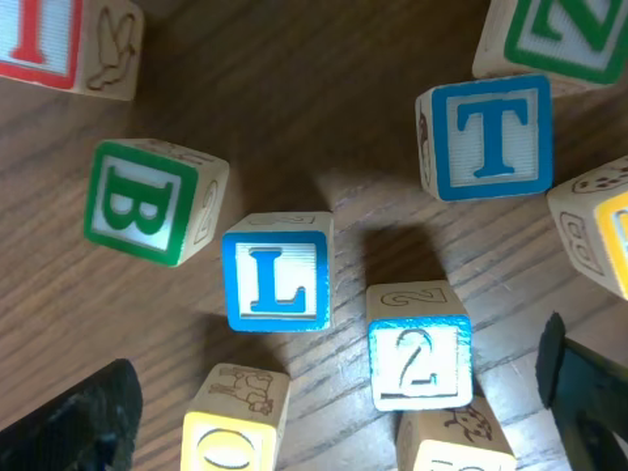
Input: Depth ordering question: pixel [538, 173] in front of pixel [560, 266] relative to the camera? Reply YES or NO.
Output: YES.
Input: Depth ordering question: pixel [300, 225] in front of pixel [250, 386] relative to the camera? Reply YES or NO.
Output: YES.
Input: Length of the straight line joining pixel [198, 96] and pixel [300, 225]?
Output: 5.9cm.
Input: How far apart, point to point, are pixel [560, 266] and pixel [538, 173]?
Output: 5.2cm.
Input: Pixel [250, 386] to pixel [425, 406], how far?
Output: 6.0cm.
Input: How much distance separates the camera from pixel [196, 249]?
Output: 13.4cm.
